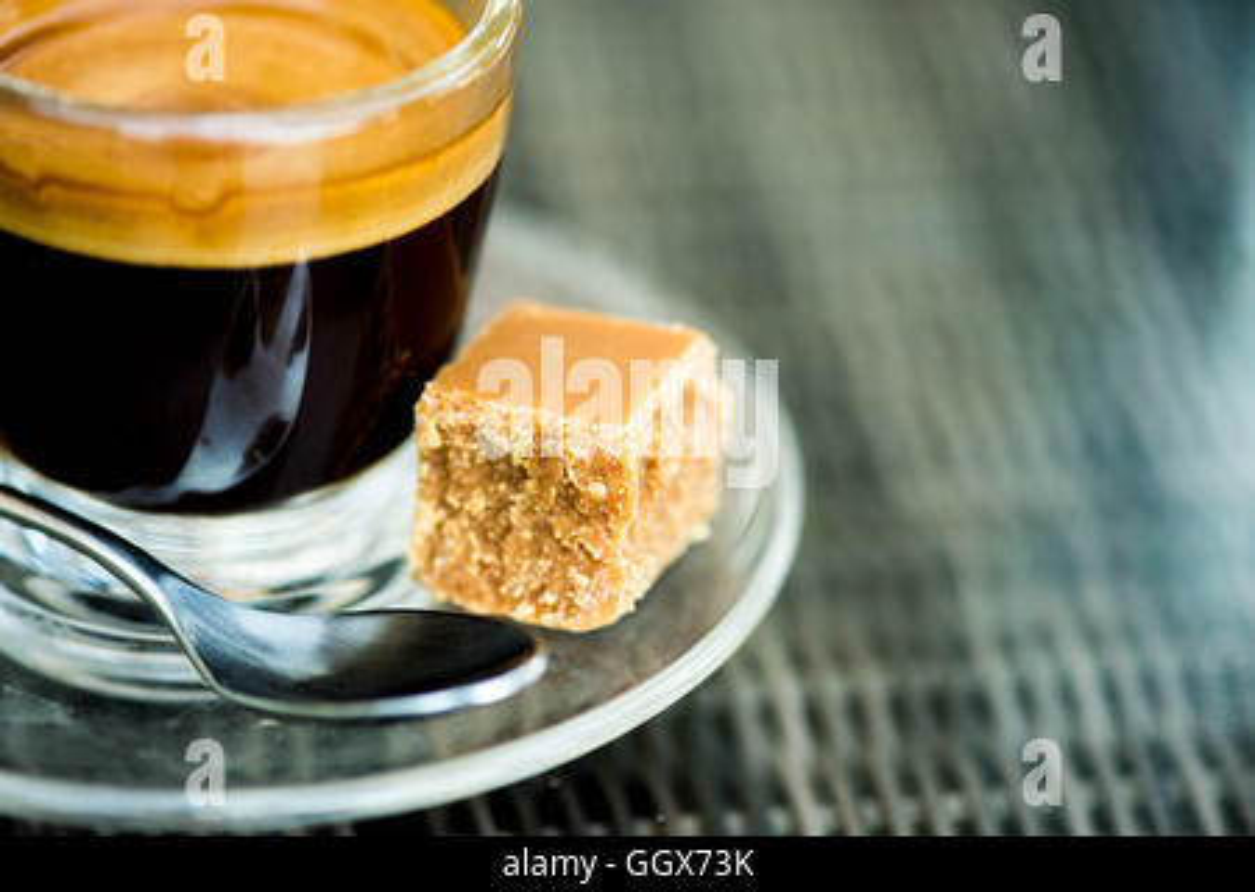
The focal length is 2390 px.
Which is the more distant of the spot at (160, 734) and the spot at (1231, 689)? Answer in a sentence. The spot at (1231, 689) is farther.
Work out how far the fudge square at (564, 464) is from the camera's viewpoint. Tell me briefly. About 22.6 centimeters.
Looking at this photo, what's the depth of the spot at (556, 352)? Tell me briefly. Looks like 23.4 centimeters.
Tell me how far into the scene the spot at (1189, 645) sits, measured from the camera. Answer in a sentence. Its depth is about 25.7 centimeters.
So how far is the spot at (160, 734) from the fudge square at (564, 464)? Tell me briefly. About 4.5 centimeters, straight-line.
I'd like to know the distance between the spot at (556, 352) and the spot at (1189, 645). Tell me briefly. Around 7.8 centimeters, point to point.
